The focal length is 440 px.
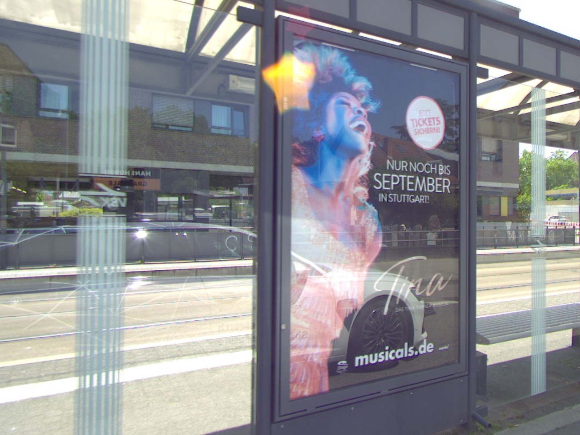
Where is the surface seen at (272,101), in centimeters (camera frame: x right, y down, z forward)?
(-8, -53, 207)

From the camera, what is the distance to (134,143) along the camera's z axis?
847 inches

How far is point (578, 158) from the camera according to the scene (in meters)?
3.29

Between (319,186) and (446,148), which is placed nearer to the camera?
(319,186)

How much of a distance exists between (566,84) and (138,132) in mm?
20874

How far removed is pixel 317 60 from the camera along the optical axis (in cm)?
219

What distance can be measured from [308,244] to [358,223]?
0.31 metres

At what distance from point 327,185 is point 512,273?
435 inches

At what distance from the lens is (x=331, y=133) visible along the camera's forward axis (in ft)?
7.34

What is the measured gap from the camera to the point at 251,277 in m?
11.0

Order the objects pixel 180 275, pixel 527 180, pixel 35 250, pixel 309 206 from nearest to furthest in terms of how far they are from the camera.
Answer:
pixel 309 206 < pixel 527 180 < pixel 180 275 < pixel 35 250

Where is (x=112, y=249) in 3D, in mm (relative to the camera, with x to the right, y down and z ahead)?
(-4742, 816, 12268)

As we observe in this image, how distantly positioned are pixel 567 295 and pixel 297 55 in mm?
6568

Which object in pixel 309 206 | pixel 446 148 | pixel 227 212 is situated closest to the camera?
pixel 309 206

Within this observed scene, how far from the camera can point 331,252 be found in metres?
2.22

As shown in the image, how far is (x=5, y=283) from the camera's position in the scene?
9.40 metres

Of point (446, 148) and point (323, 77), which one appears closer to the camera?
point (323, 77)

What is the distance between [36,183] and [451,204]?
37.0 meters

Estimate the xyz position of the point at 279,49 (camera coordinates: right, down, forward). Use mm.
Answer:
(-46, -757, 2045)

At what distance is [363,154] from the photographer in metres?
2.29

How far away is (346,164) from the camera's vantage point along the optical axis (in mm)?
2248

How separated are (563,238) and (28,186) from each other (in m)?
35.4

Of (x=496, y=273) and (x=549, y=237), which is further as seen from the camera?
(x=549, y=237)
